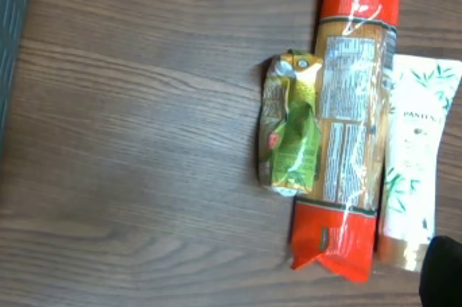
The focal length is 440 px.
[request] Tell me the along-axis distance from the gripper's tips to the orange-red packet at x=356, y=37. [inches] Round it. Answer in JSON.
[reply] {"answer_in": 13}
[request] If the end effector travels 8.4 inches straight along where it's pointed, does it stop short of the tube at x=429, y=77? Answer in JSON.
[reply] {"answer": true}
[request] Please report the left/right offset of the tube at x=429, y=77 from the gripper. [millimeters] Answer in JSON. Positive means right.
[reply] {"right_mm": 245}
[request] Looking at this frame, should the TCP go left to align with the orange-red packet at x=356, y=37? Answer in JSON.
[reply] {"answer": false}
